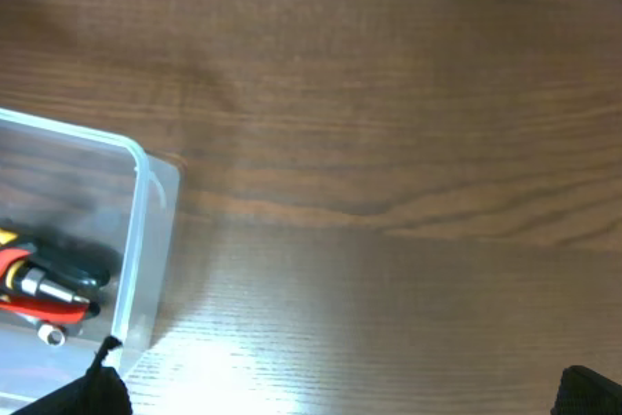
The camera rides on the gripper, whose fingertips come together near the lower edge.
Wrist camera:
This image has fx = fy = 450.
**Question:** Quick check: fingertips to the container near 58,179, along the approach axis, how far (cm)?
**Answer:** 27.4 cm

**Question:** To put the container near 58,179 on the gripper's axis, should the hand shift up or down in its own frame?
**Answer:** down

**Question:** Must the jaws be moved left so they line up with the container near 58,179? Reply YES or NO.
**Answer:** YES

